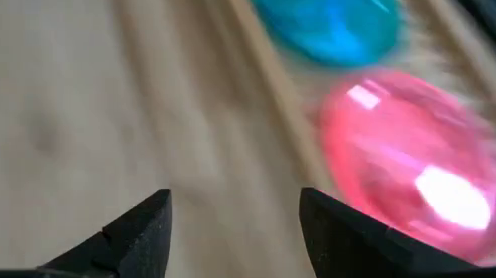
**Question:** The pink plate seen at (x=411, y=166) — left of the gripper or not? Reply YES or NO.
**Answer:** NO

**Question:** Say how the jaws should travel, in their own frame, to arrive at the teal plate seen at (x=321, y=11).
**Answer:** 0.098 m right, then 0.068 m up, then 0.244 m forward

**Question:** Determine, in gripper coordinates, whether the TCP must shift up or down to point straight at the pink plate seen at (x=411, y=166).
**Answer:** down

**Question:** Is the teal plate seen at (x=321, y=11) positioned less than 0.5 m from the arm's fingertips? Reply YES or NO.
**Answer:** YES

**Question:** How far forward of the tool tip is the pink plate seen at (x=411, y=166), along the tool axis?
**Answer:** 0.151 m

